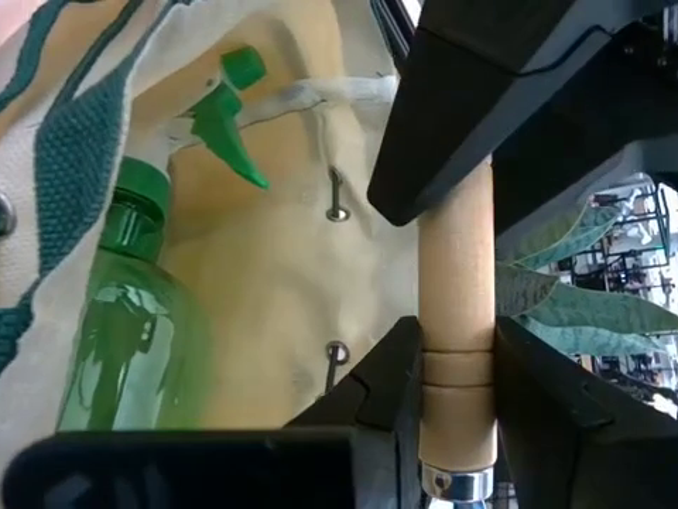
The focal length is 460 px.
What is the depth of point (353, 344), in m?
0.18
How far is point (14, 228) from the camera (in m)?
0.08
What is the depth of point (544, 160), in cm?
11.8
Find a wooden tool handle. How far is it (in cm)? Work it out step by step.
Position in the image: (456, 310)
Edge pixels: (420, 316), (493, 316)
Apparent size = 493 - 420 = 73 px
Physical size ≈ 1.6 cm
Distance from the camera = focal length · physical size / apparent size = 460 · 1.6 / 73 = 10.1 cm
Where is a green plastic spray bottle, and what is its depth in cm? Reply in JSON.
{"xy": [137, 389], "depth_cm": 15.0}
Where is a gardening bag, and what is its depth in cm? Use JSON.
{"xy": [262, 259], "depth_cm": 19.4}
